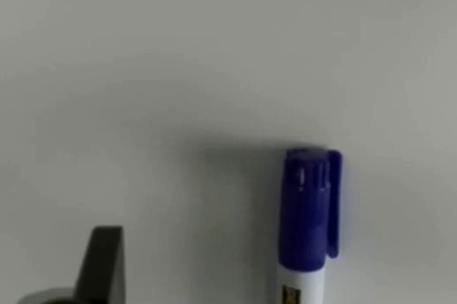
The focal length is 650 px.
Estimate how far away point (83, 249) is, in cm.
22.7
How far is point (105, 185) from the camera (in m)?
0.22
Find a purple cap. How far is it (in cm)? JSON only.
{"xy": [307, 216], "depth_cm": 20.2}
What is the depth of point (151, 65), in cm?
20.1
